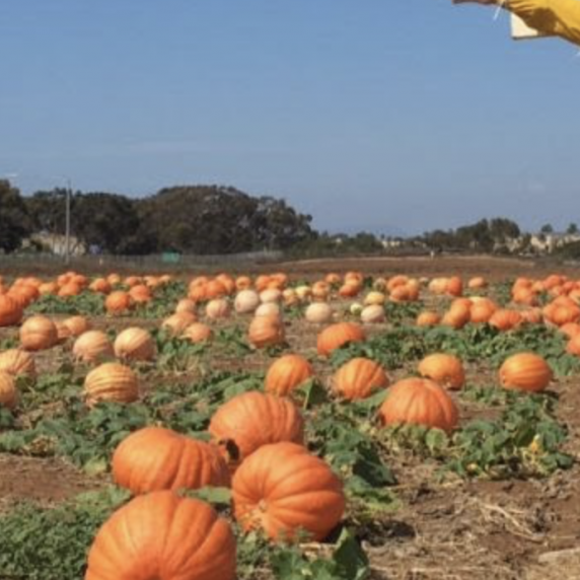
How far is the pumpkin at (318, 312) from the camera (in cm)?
1700.0
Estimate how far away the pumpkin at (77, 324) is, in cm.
1412.5
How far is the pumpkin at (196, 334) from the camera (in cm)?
1341.4
